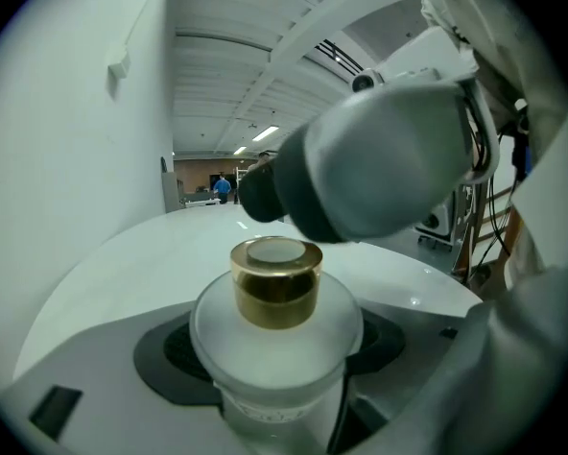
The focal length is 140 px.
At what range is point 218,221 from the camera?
49.0 centimetres

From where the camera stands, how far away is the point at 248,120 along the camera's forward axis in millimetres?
2884

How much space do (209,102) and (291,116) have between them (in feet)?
5.84

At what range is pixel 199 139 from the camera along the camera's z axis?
3.44 meters

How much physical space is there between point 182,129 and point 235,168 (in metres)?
2.19

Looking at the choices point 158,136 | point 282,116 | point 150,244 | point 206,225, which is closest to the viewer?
point 150,244

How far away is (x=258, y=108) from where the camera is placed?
96.49 inches

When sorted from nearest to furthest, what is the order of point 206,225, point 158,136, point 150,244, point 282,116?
1. point 150,244
2. point 206,225
3. point 158,136
4. point 282,116

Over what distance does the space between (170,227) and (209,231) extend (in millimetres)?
166

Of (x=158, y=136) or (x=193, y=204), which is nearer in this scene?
(x=158, y=136)

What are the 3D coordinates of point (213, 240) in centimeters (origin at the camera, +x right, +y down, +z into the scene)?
(-16.6, 3.0, 31.7)

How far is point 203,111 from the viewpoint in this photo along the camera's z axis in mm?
2166

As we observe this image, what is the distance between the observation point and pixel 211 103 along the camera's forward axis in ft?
6.40

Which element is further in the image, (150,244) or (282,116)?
(282,116)

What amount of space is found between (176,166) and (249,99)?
3.75 m

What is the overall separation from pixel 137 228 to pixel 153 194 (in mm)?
576

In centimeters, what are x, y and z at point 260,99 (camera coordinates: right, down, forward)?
(-38.3, -233.2, 211.6)

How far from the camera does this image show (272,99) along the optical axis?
2155 millimetres

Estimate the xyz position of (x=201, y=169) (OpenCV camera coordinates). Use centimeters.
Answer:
(-274.5, -199.5, 428.2)

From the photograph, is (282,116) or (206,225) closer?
(206,225)

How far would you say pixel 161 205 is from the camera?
0.93m

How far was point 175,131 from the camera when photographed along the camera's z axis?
8.623 ft

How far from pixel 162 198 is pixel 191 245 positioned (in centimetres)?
112.3
